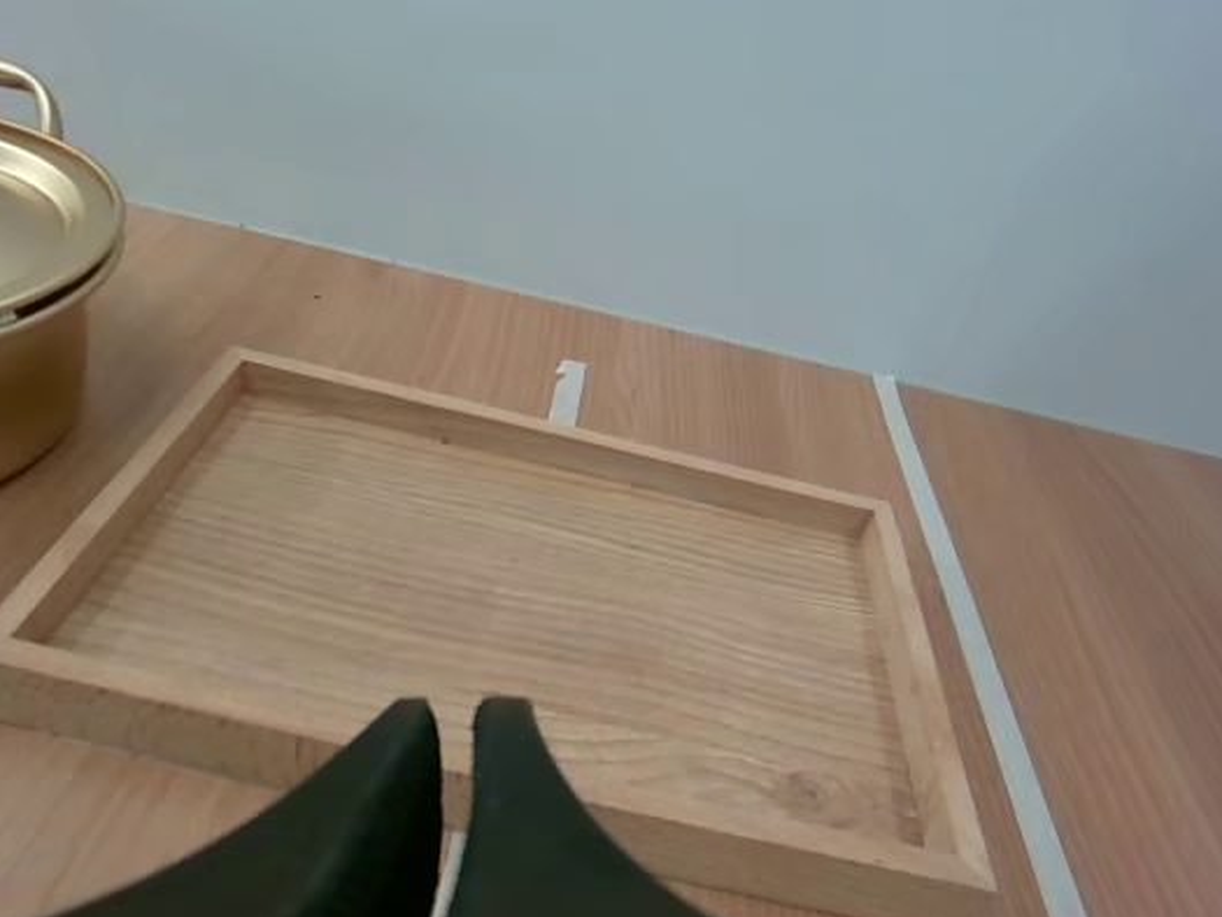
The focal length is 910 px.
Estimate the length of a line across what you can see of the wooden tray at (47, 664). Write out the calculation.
Actual span ≈ 26.1 cm
Edges: (70, 526), (953, 728)
Apparent span = √((953 − 70)² + (728 − 526)²) = 906 px
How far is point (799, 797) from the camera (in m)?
0.252
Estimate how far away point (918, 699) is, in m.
0.269
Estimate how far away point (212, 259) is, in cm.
44.4
